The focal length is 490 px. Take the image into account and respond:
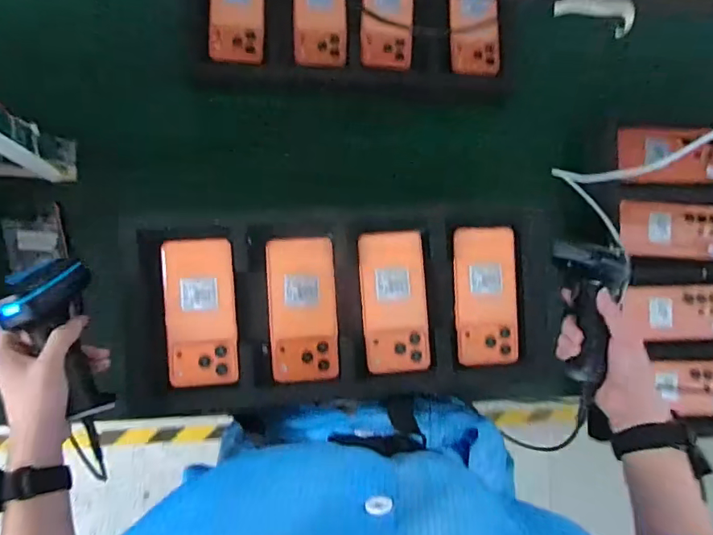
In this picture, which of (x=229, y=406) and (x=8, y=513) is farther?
(x=229, y=406)

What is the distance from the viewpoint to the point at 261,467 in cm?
40.0

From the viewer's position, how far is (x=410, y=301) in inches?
22.71

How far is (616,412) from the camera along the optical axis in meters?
0.521

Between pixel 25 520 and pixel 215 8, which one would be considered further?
pixel 215 8

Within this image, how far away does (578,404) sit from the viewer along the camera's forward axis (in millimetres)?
556

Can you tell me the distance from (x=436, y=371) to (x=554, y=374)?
5.59 inches

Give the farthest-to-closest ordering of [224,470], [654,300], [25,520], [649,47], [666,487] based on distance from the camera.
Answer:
1. [654,300]
2. [649,47]
3. [666,487]
4. [25,520]
5. [224,470]

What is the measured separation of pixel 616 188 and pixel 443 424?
0.411 metres

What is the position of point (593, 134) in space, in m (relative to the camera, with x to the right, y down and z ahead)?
(0.359, -0.201, 0.739)

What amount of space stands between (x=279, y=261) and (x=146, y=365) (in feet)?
0.608

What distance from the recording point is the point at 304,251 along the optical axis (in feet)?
1.839

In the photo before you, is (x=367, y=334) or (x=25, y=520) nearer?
(x=25, y=520)

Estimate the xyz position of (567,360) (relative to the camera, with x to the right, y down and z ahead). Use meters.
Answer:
(0.247, 0.109, 0.571)

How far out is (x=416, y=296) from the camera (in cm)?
57.8

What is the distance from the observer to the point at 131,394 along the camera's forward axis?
53.1cm

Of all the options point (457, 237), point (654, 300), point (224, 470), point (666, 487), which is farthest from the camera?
point (654, 300)

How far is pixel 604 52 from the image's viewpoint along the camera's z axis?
0.690 meters

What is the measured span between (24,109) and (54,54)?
8.1 centimetres

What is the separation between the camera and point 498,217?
598 millimetres

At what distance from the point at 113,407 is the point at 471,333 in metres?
0.407

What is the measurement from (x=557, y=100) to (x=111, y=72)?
64.7cm

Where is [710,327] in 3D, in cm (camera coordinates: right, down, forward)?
(52.2, 8.8, 71.9)
